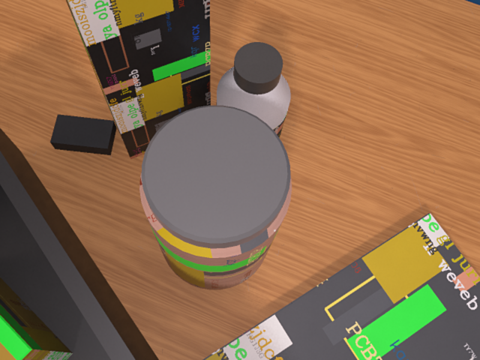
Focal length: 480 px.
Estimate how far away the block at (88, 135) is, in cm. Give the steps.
Actual size: about 4.8 cm
Opposite edges: (53, 131), (114, 138)
Size in pixels = sqrt((114 - 53)^2 + (138 - 131)^2) = 61 px
Distance from the camera = focal length * actual size / size in pixels = 480 * 4.8 / 61 = 37.8 cm
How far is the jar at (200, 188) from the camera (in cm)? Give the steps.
Actual size: about 8.0 cm
Opposite edges: (143, 161), (279, 227)
Size in pixels = sqrt((279 - 143)^2 + (227 - 161)^2) = 151 px
Distance from the camera = focal length * actual size / size in pixels = 480 * 8.0 / 151 = 25.4 cm
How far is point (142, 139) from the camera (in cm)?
37.2
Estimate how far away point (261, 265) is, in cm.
36.8
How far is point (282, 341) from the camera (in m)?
0.335
